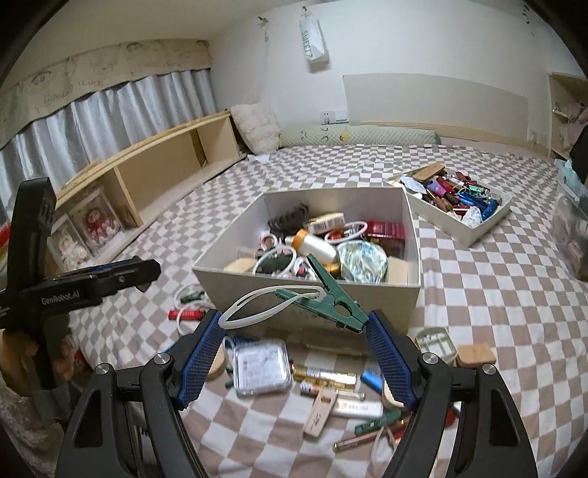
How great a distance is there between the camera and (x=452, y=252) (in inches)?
14.76

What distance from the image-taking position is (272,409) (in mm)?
224

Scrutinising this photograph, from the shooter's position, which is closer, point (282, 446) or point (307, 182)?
point (282, 446)

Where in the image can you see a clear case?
(261,366)

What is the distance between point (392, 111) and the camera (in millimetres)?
991

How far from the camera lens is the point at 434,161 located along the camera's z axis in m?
0.764

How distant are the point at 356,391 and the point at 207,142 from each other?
4.420ft

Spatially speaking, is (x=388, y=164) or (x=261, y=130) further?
(x=261, y=130)

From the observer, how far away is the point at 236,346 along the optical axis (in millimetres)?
292

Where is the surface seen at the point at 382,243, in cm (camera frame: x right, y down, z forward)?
(15.5, -1.6, 38.7)

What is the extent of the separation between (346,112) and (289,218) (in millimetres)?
1019

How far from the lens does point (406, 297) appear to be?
0.211 m

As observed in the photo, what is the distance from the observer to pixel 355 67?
89.3 cm

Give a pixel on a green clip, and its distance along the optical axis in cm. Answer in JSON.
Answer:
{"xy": [333, 300], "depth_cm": 12.4}

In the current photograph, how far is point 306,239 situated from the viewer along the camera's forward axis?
1.275 feet

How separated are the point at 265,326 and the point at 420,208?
43.7 centimetres

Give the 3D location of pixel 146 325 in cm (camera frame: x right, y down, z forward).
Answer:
(-28.7, 13.9, 35.1)

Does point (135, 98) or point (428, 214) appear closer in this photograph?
point (428, 214)

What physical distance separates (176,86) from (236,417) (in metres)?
1.497
